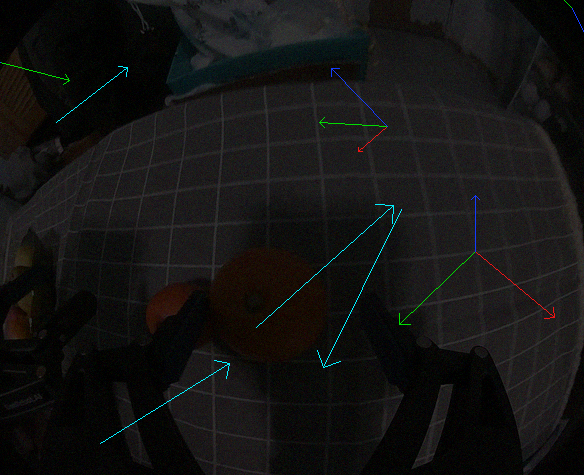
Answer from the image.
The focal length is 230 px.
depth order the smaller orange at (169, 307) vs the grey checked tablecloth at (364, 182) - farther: grey checked tablecloth
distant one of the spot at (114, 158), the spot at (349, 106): spot at (114, 158)
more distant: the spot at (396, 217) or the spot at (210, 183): spot at (210, 183)
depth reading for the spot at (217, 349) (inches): 6
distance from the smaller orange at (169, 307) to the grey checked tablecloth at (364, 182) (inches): 6
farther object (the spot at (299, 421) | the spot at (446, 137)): spot at (446, 137)
